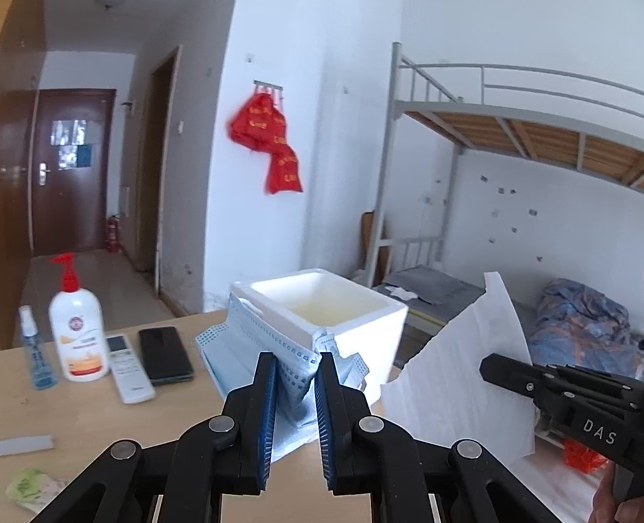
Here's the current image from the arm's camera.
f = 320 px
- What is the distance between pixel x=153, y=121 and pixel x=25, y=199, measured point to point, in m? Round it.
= 1.74
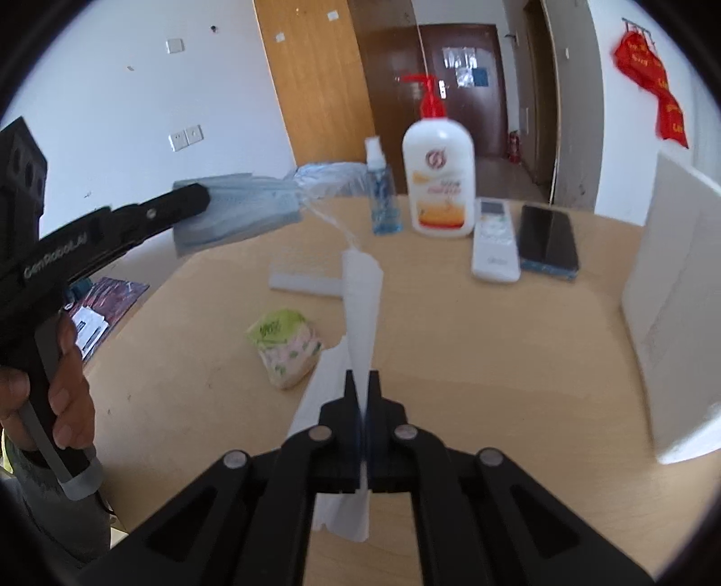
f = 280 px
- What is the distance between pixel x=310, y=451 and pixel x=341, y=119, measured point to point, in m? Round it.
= 1.71
